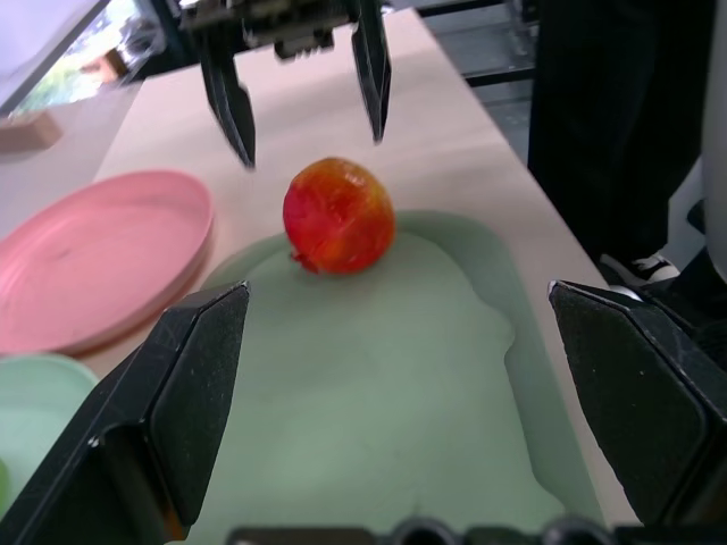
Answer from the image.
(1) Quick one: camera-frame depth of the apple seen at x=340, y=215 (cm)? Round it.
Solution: approx. 25 centimeters
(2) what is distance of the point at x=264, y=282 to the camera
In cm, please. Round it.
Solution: approx. 29 centimeters
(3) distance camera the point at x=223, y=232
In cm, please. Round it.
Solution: approx. 34 centimeters
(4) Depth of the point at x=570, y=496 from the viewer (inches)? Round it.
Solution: approx. 7 inches
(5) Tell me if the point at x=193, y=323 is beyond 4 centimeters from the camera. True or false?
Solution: true
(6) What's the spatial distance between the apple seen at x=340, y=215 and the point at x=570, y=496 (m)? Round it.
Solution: approx. 0.17 meters
